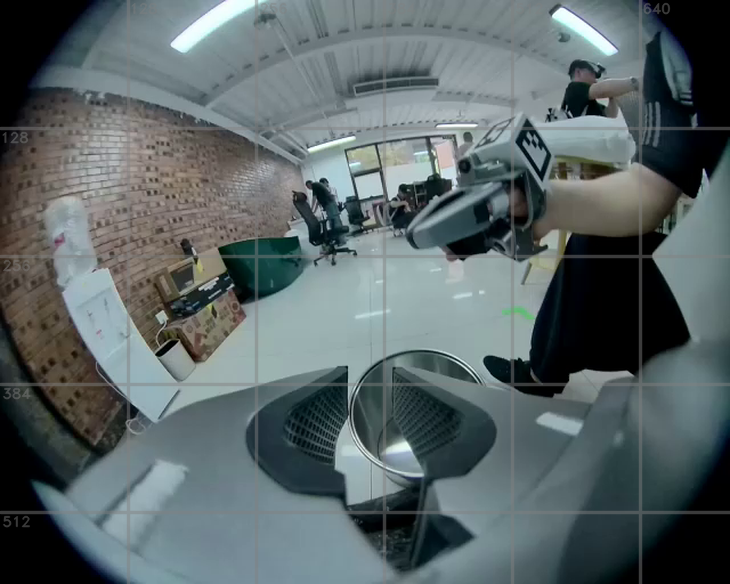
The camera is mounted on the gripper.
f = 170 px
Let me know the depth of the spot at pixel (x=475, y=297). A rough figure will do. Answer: ~1.0 m
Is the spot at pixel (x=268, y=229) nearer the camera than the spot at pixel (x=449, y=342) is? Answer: no
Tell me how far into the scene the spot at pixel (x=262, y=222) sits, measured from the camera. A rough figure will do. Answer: ~2.5 m
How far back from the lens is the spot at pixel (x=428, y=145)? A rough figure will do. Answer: ~4.2 m
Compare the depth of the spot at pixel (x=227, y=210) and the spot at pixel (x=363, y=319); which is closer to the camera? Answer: the spot at pixel (x=363, y=319)
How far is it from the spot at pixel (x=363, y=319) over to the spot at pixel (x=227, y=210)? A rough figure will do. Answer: ~2.2 m
